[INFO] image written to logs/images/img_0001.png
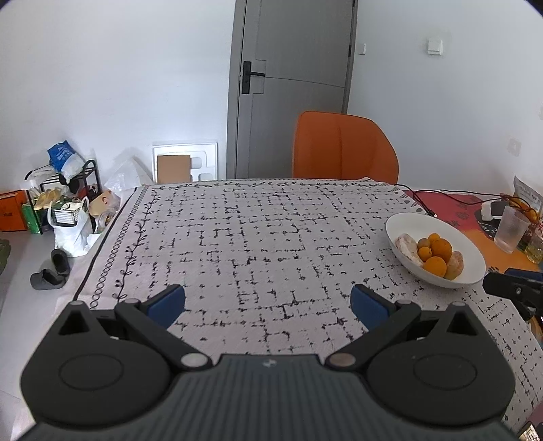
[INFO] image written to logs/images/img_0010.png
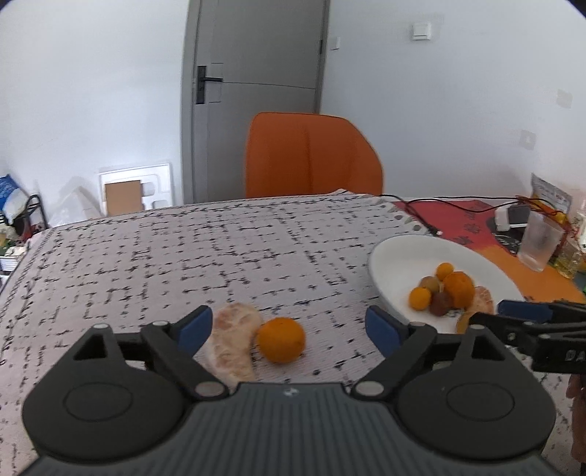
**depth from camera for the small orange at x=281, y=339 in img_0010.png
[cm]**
19.7 cm.

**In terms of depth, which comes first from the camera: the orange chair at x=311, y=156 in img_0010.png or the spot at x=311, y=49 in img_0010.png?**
The orange chair at x=311, y=156 in img_0010.png.

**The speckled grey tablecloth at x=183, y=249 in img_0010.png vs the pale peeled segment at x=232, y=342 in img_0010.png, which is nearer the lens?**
The pale peeled segment.

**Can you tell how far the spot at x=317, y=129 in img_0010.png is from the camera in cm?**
80.5 cm.

